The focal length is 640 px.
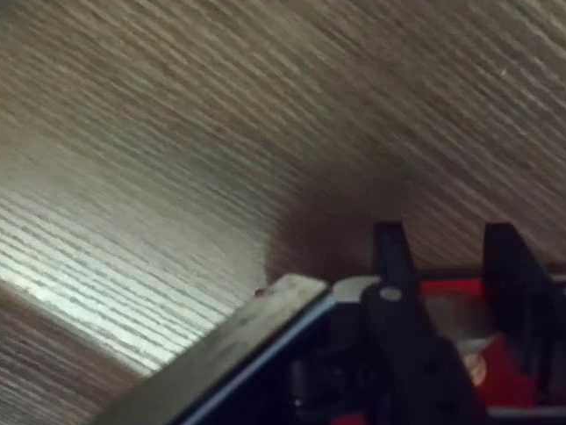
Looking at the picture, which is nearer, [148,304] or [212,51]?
[212,51]

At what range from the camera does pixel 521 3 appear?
17.6cm

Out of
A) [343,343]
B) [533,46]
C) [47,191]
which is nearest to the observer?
[343,343]

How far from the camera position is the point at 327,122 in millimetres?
198

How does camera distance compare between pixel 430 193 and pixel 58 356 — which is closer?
pixel 430 193

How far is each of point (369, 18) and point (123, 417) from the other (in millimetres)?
130

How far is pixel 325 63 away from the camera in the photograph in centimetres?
19.0

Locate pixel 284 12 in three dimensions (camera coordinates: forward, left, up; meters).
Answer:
(0.186, -0.001, 0.058)

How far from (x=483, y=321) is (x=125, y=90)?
125mm

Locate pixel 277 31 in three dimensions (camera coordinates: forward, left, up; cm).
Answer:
(18.8, 0.1, 5.3)

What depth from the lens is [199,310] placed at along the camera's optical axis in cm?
23.5

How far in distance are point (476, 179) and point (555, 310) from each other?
8.7cm

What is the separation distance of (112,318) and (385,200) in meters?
0.11

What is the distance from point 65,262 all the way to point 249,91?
0.299 ft

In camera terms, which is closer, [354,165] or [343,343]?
[343,343]

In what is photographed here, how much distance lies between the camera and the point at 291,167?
20.6 cm

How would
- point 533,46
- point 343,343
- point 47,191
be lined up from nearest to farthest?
point 343,343 → point 533,46 → point 47,191

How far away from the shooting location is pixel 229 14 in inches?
7.39

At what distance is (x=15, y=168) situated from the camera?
8.57 inches

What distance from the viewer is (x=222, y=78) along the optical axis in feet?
0.64

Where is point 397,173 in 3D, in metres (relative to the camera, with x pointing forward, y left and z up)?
(0.203, -0.037, 0.013)

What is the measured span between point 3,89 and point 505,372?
16.7 centimetres

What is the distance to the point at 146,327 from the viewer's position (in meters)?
0.24
